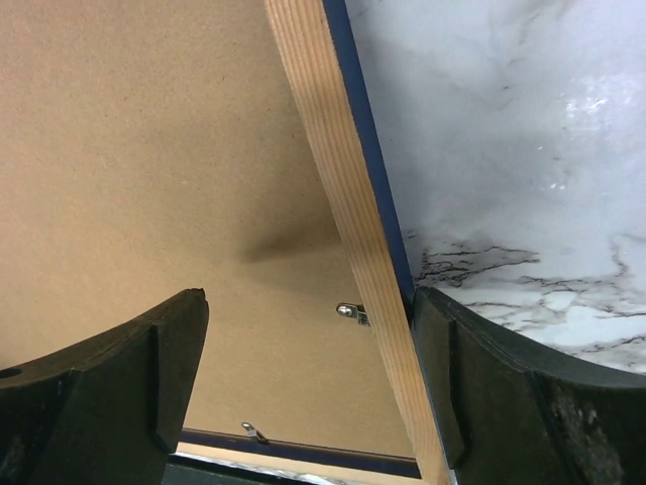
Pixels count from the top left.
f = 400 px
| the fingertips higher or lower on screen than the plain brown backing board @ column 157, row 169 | lower |
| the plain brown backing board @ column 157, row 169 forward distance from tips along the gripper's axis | 0.042 m |
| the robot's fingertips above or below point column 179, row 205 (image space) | below |
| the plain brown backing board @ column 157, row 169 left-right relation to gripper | left |
